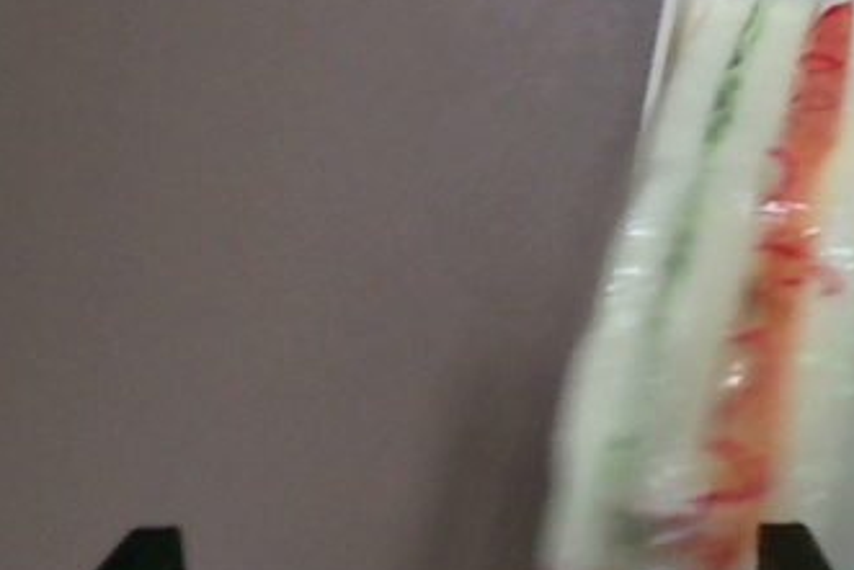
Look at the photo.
Operator: Is the gripper lined up with the sandwich at column 739, row 323 to within 0.03 m?
Robot: no
Operator: How far is the sandwich at column 739, row 323 from me, looking through this camera?
Robot: 0.220 m
